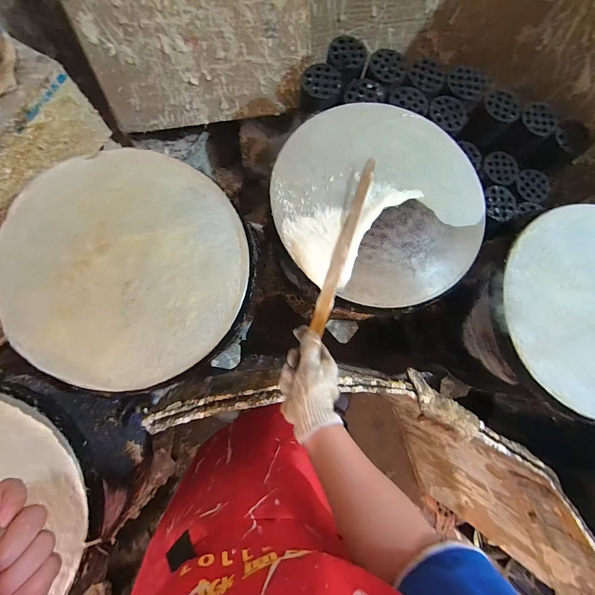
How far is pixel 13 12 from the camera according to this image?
1.003 metres

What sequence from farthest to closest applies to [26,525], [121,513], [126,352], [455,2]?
[455,2] > [121,513] > [126,352] > [26,525]

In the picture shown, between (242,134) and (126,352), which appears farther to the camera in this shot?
(242,134)

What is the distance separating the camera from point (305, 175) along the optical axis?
21.31 inches

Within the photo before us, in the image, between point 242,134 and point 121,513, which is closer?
point 121,513

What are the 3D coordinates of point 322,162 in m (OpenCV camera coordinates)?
(0.043, -0.236, 0.546)

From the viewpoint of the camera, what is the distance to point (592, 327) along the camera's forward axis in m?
0.546

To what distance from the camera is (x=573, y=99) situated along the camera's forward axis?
2.977 feet

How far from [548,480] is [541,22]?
125.1 centimetres

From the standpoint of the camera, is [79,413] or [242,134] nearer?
[79,413]

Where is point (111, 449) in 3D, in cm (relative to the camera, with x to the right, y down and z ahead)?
(-33.1, 27.0, 55.6)

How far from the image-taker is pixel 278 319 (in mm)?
1330

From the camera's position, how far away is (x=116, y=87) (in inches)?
35.28

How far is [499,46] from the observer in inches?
42.37

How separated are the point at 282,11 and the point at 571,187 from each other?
1.019 m

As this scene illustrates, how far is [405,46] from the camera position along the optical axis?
1140 mm

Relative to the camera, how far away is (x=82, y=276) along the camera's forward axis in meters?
0.479

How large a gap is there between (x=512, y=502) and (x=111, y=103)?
1547 mm

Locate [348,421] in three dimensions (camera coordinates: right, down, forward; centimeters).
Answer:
(22.9, 55.6, 139.4)

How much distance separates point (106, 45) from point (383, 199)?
88.6cm

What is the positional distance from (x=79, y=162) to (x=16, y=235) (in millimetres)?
150

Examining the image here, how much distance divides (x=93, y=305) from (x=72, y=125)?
42.9 centimetres

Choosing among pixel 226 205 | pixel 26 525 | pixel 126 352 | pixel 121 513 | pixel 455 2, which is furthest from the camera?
pixel 455 2
